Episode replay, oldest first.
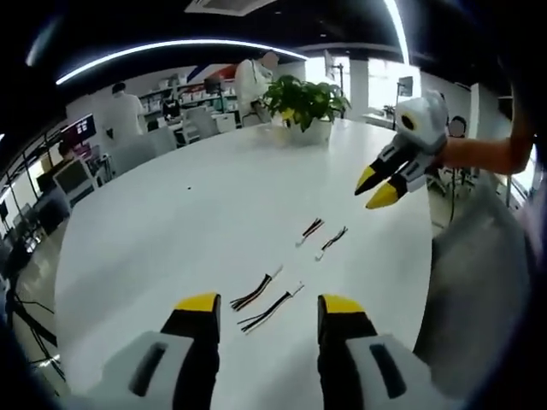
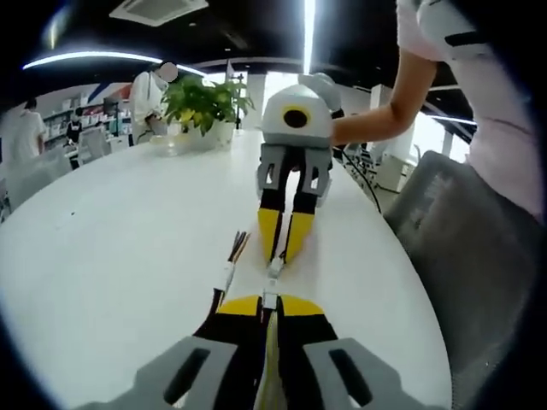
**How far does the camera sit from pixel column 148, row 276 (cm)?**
around 14.2 cm

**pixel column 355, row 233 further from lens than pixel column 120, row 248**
yes

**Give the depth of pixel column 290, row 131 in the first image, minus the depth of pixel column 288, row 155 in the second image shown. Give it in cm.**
54.1 cm

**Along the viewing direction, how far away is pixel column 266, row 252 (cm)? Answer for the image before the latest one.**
around 28.2 cm

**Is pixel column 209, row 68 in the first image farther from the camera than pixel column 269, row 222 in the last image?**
yes

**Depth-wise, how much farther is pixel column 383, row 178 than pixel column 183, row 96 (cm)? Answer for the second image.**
around 271.0 cm

